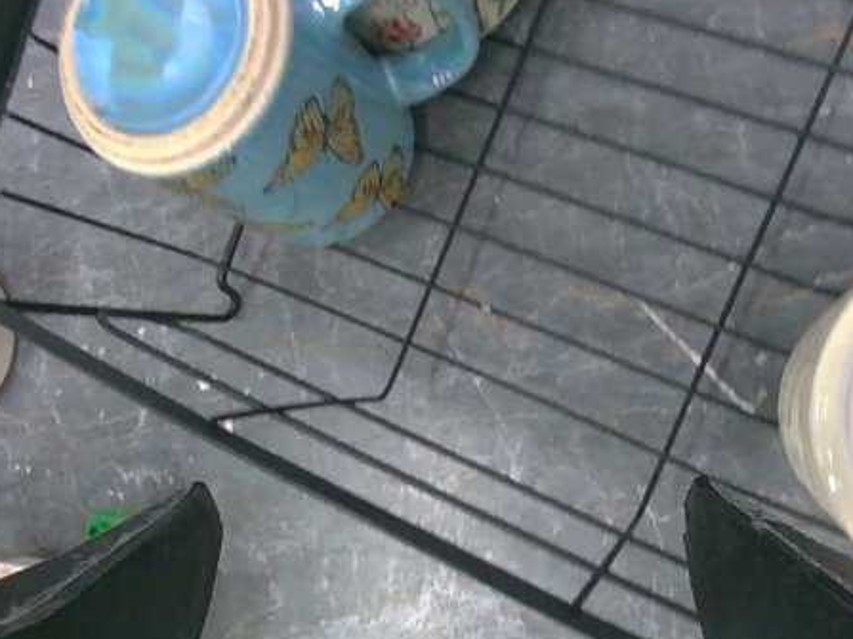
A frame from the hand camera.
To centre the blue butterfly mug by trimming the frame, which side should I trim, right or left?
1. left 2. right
2
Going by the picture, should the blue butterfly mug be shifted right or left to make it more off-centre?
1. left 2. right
1
